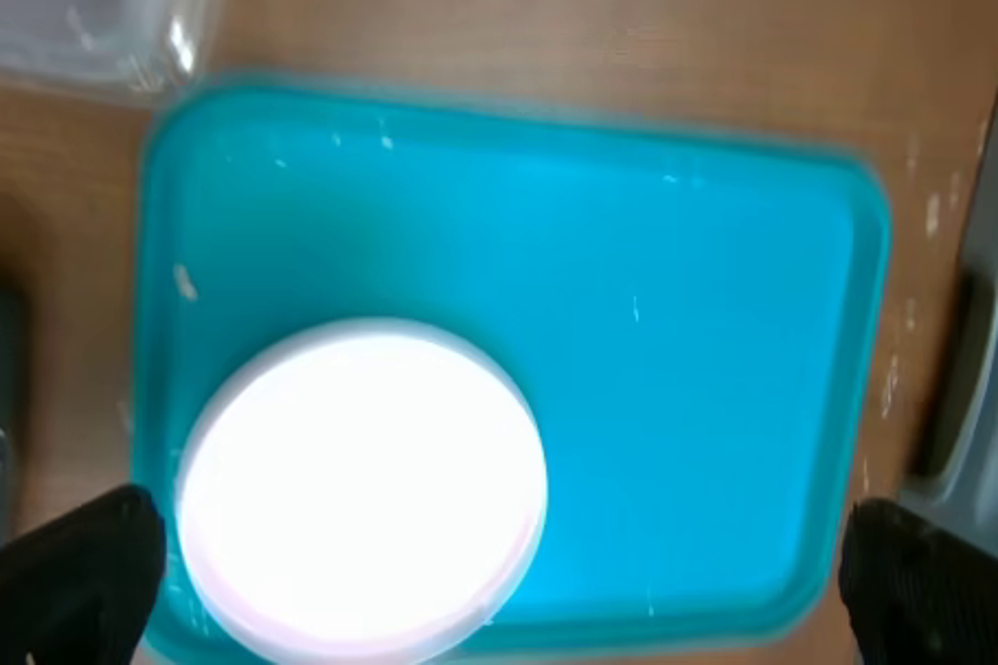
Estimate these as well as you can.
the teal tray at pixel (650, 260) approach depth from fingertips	296 mm
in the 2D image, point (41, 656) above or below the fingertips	below
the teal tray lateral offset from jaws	83 mm to the right
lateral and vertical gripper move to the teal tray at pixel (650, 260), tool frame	83 mm to the right, 99 mm down
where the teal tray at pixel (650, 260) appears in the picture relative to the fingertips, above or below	above
